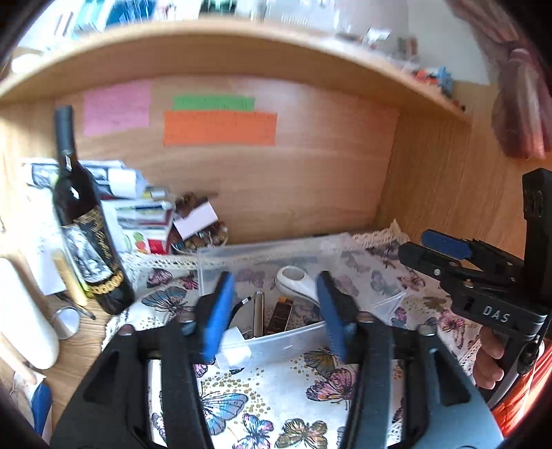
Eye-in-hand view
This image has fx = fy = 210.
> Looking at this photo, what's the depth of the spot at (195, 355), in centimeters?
It's about 6.3 cm away.
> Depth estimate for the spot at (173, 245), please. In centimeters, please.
Approximately 33.1 cm.
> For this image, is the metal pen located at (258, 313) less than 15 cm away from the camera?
No.
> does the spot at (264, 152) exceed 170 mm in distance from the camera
Yes.
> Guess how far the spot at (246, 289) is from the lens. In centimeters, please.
The depth is 32.3 cm.
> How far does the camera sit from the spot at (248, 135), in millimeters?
Roughly 365 mm.
